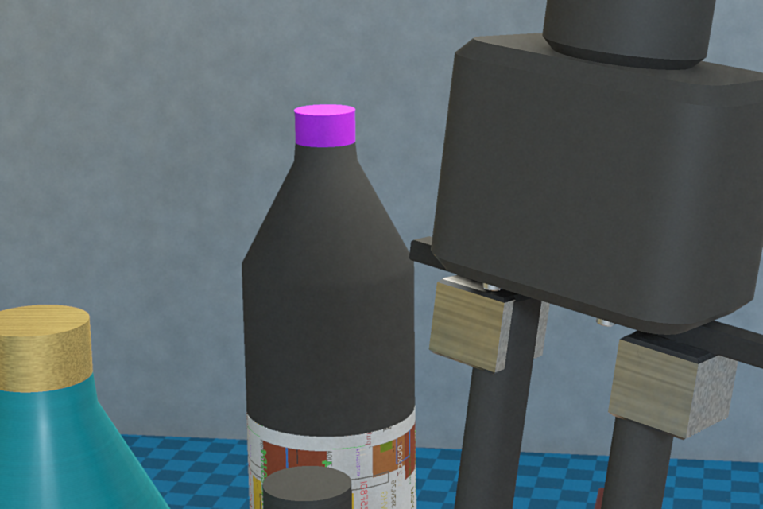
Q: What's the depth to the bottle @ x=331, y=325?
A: The bottle @ x=331, y=325 sits about 757 mm away.
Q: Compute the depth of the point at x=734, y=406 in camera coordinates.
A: The depth is 3354 mm.
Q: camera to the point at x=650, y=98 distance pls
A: 360 mm, roughly.
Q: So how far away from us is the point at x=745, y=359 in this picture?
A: About 379 mm from the camera.
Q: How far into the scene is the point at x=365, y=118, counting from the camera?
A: That's 3312 mm.
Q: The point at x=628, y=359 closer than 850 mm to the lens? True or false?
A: True.
